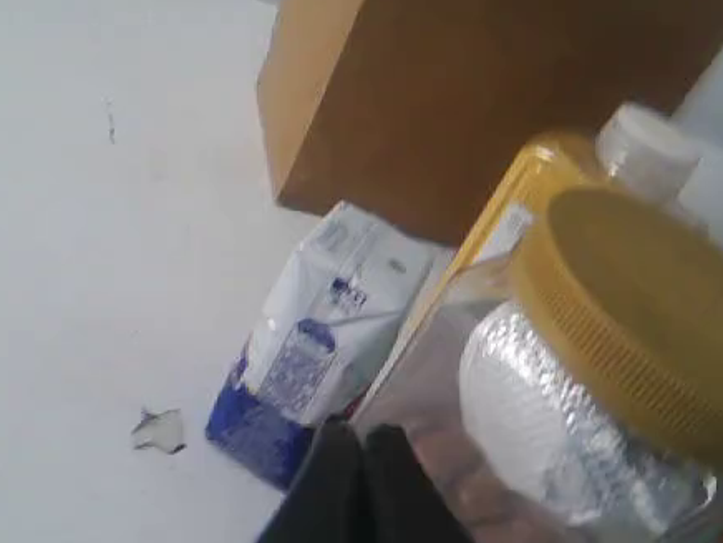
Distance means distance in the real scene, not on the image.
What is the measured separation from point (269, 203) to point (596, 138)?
7.50 inches

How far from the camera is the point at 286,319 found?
0.916ft

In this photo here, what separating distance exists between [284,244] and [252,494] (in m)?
0.17

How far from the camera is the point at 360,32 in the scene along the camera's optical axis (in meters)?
0.41

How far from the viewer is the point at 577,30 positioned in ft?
1.46

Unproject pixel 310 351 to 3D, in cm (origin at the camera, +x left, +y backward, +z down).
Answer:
(1.7, -28.0, 2.7)

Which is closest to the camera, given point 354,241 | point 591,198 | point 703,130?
point 591,198

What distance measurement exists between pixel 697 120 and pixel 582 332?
2.691ft

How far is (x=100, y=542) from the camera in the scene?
0.27 meters

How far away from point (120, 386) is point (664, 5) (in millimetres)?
341

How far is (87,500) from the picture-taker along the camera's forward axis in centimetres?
27.5

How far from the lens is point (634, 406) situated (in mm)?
200

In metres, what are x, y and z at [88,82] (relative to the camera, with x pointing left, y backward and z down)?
(0.162, -0.484, -0.112)

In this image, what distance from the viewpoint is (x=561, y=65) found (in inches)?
18.05

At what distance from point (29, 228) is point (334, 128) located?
0.17 metres

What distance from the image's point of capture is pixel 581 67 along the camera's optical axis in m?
0.46

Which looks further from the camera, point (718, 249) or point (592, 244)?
point (718, 249)

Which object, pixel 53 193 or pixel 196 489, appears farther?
pixel 53 193

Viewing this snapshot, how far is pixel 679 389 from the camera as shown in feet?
0.64

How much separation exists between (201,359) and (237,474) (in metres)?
0.06

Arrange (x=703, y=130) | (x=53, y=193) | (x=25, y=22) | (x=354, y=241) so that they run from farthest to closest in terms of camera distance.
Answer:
1. (x=703, y=130)
2. (x=25, y=22)
3. (x=53, y=193)
4. (x=354, y=241)

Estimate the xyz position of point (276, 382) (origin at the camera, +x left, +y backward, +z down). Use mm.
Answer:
(31, -292, 40)

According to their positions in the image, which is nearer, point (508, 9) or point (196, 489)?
point (196, 489)
